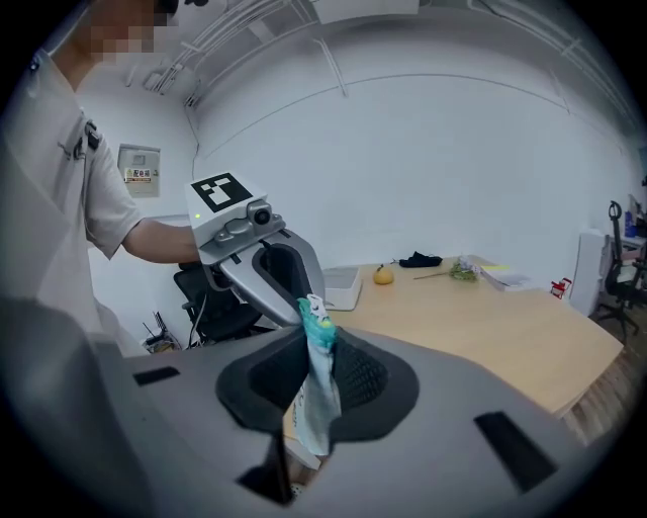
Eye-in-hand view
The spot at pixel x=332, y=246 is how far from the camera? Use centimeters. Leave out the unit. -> 110.6
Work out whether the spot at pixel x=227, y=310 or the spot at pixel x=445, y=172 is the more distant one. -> spot at pixel x=227, y=310
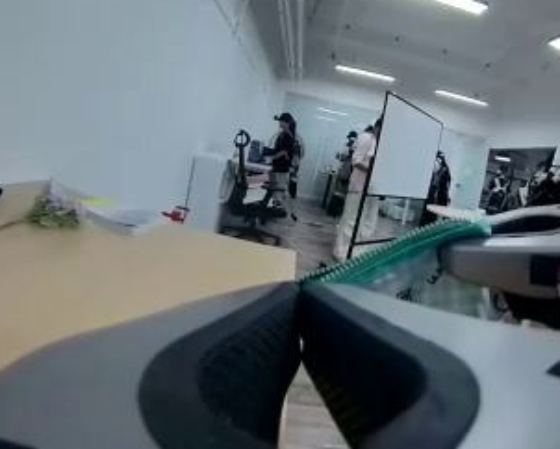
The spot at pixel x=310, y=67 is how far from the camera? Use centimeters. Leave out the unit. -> 450.5
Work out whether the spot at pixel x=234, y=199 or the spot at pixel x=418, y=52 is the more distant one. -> spot at pixel x=418, y=52
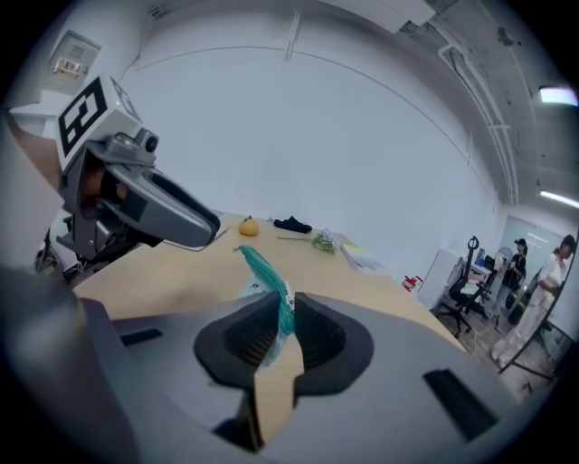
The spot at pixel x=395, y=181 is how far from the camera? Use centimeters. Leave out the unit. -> 97.6
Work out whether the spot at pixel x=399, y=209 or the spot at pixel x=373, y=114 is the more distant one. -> spot at pixel x=399, y=209
